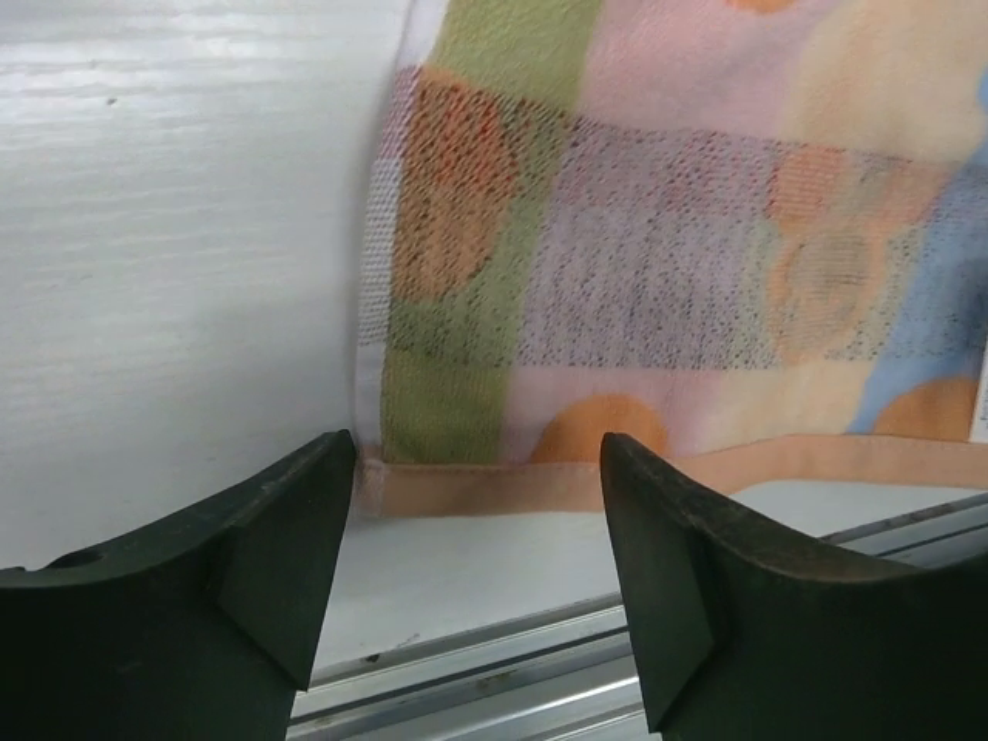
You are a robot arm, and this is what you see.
> Is the cloth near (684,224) found on the right side of the jaws from the camera's view?
Yes
> please estimate depth for the cloth
Roughly is fine.
152 mm
